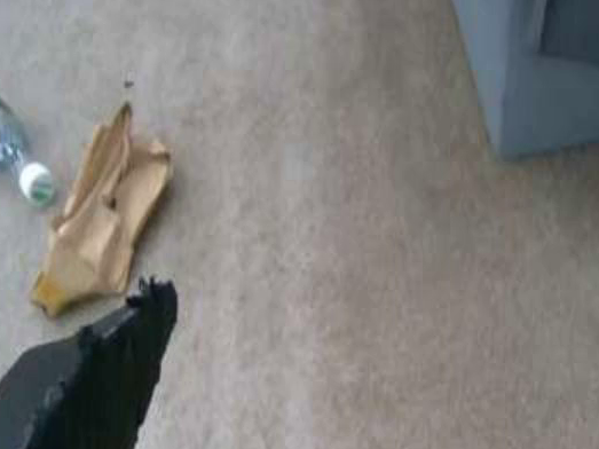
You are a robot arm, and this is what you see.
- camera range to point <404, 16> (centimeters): 72.1
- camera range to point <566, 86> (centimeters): 50.1
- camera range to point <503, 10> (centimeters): 46.6
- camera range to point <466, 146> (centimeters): 59.8
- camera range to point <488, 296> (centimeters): 50.5
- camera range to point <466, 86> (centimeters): 63.9
